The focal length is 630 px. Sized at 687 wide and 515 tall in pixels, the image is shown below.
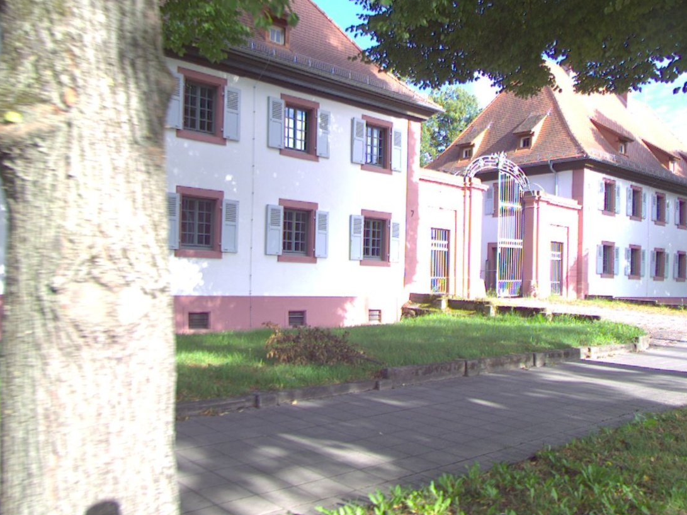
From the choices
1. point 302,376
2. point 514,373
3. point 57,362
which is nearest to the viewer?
point 302,376

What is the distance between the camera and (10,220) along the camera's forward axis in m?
13.1

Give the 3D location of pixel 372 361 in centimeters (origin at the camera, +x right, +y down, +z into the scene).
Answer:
(39, 139, 858)

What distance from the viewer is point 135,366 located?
805cm

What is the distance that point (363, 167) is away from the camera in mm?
20043

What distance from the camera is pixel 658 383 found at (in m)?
8.52

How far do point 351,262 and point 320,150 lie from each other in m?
3.48

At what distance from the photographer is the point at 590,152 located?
28882 millimetres

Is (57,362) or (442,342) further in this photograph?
(442,342)

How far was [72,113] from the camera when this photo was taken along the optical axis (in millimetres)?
1905

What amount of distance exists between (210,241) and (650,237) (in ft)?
86.8

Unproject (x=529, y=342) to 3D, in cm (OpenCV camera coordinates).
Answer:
(321, 141, 1085)

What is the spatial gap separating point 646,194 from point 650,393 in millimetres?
28857

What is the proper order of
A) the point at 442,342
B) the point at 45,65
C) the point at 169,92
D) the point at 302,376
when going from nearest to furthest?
the point at 45,65, the point at 169,92, the point at 302,376, the point at 442,342

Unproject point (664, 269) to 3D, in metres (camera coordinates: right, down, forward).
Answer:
(17.87, 0.68, 35.53)

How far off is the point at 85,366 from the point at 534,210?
22.6 meters

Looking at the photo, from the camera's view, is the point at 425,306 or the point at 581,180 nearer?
the point at 425,306

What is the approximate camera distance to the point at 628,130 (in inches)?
1469

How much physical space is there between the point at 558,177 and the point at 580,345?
2090 cm

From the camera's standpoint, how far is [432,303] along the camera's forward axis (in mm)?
20469

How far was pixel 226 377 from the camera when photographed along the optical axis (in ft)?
23.6

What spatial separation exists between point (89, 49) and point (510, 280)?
31986mm

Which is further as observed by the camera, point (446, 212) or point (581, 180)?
point (581, 180)
